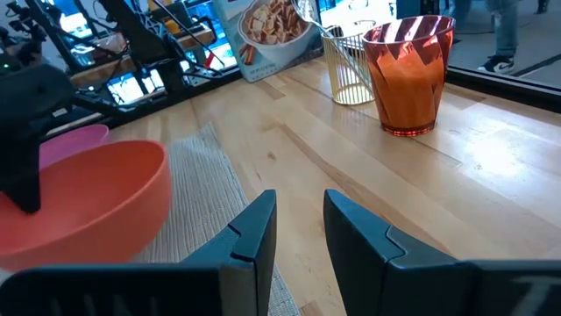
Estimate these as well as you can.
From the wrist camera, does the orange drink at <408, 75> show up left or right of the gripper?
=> right
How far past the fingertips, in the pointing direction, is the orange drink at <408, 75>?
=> about 20.5 centimeters
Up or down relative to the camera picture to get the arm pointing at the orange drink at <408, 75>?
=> up
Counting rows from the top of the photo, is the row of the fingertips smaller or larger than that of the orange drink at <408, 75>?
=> larger
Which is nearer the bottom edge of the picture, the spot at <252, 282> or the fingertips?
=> the spot at <252, 282>
